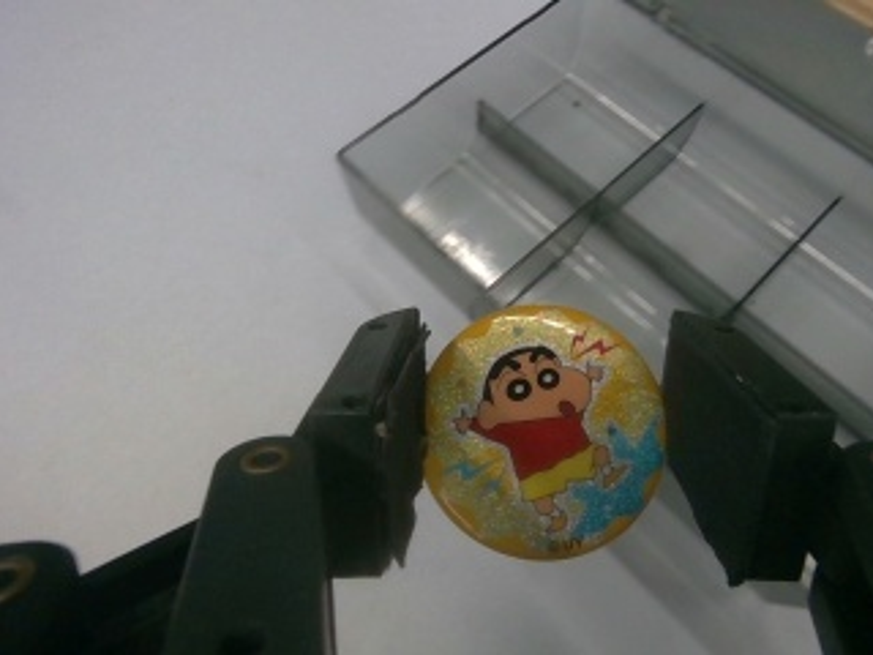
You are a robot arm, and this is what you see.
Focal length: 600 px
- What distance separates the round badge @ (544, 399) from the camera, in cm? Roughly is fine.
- Maybe 9 centimetres.
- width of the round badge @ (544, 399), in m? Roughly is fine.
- About 0.03 metres across.
